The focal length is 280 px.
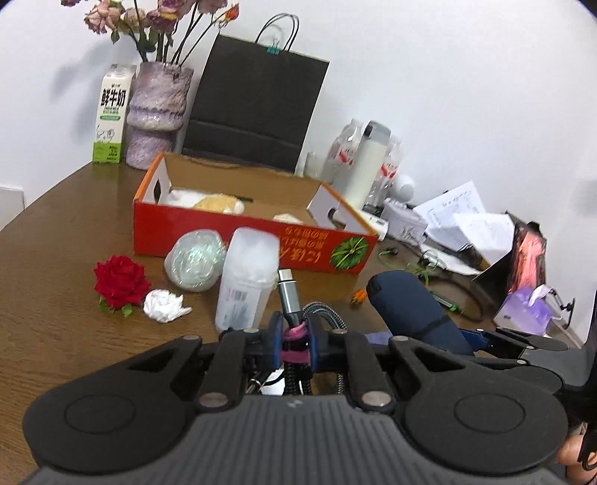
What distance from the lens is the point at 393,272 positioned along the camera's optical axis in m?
0.252

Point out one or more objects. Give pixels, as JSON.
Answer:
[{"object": "coiled grey braided cable", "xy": [289, 298]}]

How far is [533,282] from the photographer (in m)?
0.514

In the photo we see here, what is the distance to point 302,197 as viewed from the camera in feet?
1.910

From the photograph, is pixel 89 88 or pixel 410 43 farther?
pixel 410 43

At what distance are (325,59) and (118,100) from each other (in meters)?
0.509

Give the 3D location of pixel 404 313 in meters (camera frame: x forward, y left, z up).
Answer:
(0.223, -0.093, -0.055)

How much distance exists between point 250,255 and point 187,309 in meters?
0.084

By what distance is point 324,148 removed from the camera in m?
0.719

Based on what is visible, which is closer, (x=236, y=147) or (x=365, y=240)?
(x=365, y=240)

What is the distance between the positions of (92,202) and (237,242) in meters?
0.320

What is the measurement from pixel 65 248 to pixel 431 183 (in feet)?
3.132

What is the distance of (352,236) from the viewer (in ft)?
1.241

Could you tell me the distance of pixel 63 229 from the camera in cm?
28.5

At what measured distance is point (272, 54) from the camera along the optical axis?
0.488 meters

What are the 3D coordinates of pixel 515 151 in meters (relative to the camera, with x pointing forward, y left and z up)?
(0.811, -0.881, 0.394)

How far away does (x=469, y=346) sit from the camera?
19.6cm

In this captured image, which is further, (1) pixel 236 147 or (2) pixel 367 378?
(1) pixel 236 147
